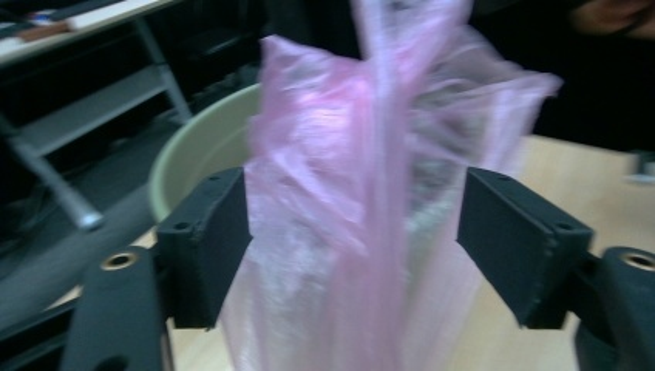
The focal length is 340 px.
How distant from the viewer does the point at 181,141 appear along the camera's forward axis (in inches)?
10.02

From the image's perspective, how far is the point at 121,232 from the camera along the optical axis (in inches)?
57.97

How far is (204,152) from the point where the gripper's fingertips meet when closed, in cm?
20.0

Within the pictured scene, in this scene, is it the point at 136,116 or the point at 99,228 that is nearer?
the point at 99,228

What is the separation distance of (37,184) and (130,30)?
928mm

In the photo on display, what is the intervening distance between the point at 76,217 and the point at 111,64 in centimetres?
82.6

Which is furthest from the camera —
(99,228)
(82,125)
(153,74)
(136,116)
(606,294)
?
(136,116)

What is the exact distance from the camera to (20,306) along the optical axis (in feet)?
4.109

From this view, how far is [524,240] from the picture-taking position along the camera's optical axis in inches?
2.88

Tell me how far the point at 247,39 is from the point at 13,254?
1.656m

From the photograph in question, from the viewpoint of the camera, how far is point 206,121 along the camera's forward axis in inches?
10.91

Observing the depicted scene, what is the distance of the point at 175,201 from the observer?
0.223 metres

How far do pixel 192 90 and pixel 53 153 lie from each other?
83.9 centimetres

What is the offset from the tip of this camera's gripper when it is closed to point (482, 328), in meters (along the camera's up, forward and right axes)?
(-0.124, 0.194, 0.134)

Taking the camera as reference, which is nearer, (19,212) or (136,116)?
(19,212)

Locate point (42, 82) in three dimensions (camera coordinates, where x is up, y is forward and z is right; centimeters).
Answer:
(48.9, 157.5, -135.1)

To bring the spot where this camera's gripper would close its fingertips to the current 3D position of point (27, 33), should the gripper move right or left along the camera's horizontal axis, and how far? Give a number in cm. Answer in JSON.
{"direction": "left", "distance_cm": 104.1}

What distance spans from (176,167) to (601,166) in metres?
0.506

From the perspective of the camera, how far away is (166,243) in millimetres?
68

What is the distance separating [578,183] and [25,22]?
1847 mm

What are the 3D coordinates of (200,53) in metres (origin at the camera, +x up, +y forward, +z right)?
(0.748, 1.881, -0.719)

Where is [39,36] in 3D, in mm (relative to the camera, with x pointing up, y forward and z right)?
(518, 1152, -997)

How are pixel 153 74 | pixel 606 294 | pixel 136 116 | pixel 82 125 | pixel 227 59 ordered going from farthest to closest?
1. pixel 227 59
2. pixel 136 116
3. pixel 153 74
4. pixel 82 125
5. pixel 606 294

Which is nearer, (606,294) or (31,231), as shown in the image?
(606,294)

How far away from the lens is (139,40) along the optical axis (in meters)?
1.836

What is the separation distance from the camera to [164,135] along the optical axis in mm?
2062

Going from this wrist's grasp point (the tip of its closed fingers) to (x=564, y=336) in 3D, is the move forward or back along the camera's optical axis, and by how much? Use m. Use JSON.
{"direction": "forward", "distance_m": 0.179}
